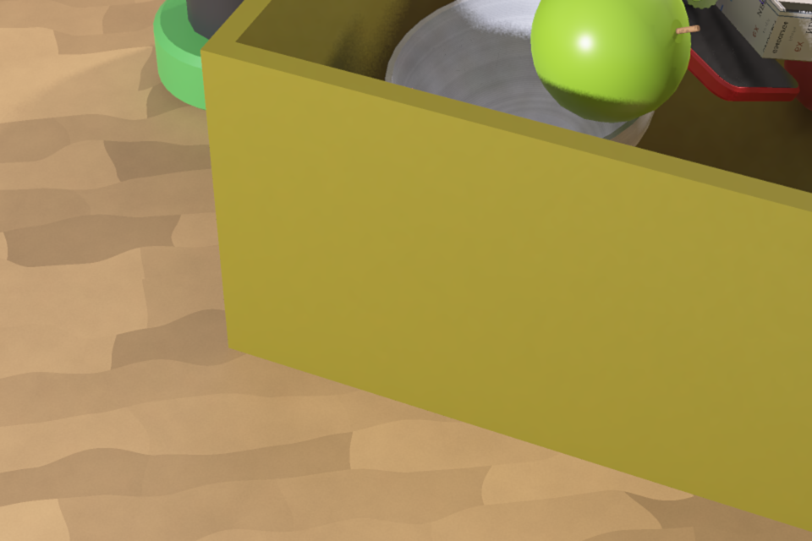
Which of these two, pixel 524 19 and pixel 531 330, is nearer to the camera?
pixel 531 330

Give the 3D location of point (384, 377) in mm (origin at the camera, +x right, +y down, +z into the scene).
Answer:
(-10, 48, 913)

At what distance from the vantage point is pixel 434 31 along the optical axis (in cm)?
96.5

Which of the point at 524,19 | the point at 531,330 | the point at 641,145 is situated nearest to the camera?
the point at 531,330

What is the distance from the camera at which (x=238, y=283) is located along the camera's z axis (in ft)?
3.00

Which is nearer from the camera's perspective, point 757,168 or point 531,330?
point 531,330

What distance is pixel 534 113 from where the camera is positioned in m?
0.98

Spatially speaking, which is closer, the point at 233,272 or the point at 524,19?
the point at 233,272

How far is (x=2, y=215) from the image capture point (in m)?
1.02

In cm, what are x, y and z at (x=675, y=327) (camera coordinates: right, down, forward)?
(10.8, 2.3, 81.8)

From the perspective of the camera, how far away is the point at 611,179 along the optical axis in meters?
0.78

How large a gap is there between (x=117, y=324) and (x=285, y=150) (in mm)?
159

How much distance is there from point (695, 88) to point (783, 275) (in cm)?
32.5

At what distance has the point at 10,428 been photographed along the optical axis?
0.91 meters

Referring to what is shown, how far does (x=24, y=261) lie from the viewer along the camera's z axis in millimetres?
992

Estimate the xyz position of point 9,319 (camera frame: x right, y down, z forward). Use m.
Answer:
(-0.188, 0.023, 0.962)

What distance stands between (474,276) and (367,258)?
0.05m

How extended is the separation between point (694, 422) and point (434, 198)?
0.473 ft

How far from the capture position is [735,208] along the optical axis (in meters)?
0.77

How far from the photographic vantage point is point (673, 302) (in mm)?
810

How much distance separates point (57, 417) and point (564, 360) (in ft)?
0.76

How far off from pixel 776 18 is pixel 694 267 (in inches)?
7.57

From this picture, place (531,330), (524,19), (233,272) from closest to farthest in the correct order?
1. (531,330)
2. (233,272)
3. (524,19)
